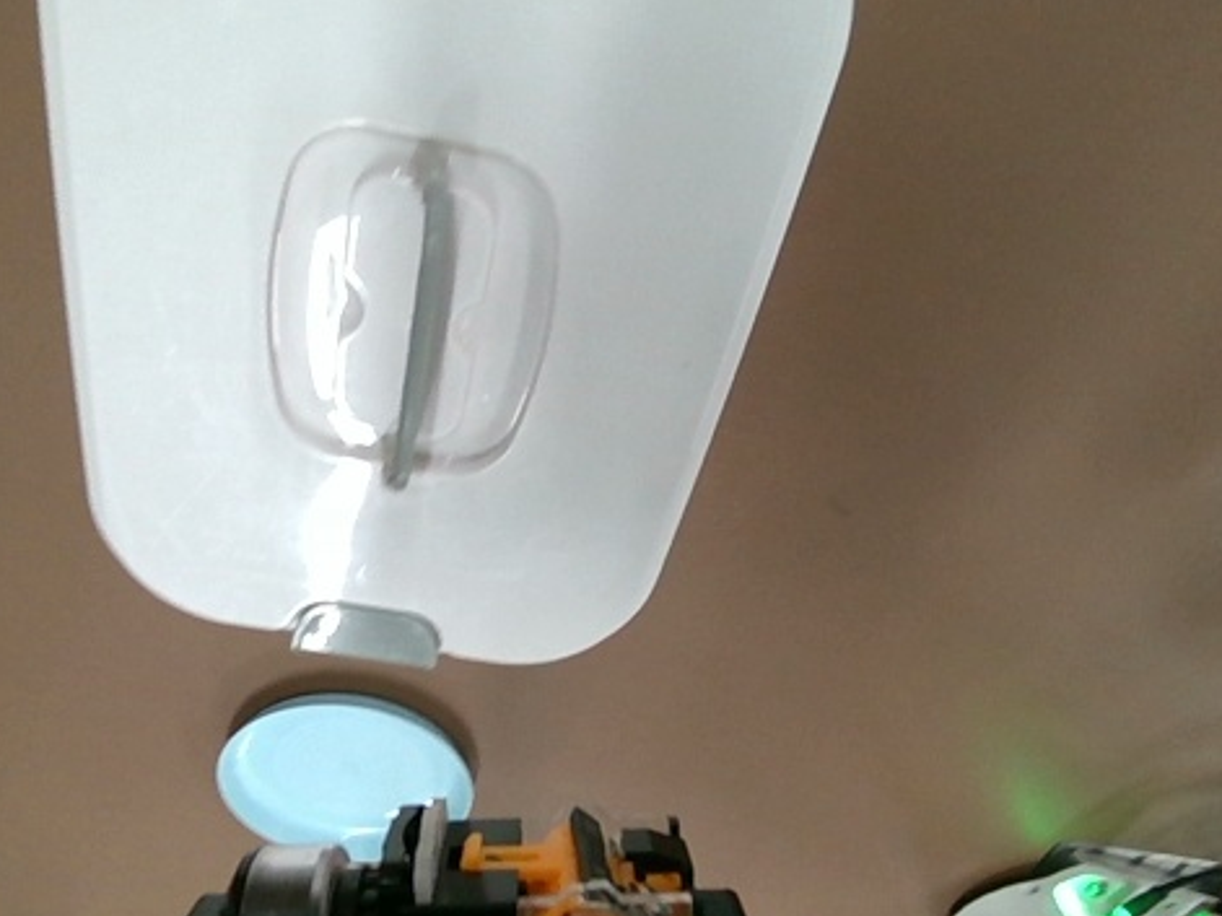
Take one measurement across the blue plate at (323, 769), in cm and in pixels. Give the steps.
Actual span ≈ 18.1 cm
Opposite edges: (227, 747), (470, 802)
Apparent span = √((470 − 227)² + (802 − 747)²) = 249 px
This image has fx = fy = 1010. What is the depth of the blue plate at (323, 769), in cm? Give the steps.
Distance = focal length × actual span / apparent span = 1010 × 18.1 / 249 = 73.4 cm
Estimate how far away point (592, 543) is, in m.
0.416
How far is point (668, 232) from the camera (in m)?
0.332
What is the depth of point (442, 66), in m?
0.300
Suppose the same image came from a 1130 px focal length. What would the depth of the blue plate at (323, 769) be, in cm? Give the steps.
Distance = focal length × actual span / apparent span = 1130 × 18.1 / 249 = 82.1 cm
